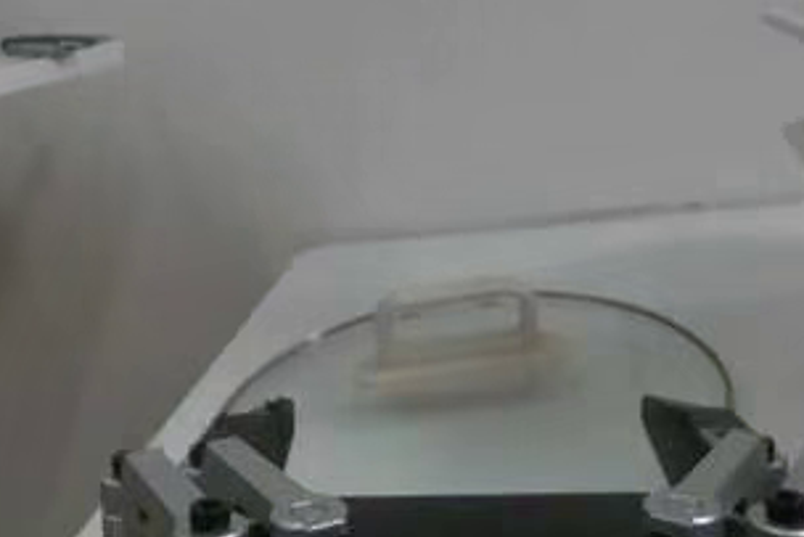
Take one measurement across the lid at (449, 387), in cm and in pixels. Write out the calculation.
Actual span: about 28.9 cm
Edge pixels: (244, 387), (731, 387)
Span in pixels = 731 - 244 = 487 px
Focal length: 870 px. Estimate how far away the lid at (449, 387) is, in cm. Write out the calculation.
Distance = focal length * actual span / span in pixels = 870 * 28.9 / 487 = 51.6 cm
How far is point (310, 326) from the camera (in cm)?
62.0
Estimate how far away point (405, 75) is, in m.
0.758
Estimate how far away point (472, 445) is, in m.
0.447
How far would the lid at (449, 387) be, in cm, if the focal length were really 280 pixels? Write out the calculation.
Distance = focal length * actual span / span in pixels = 280 * 28.9 / 487 = 16.6 cm
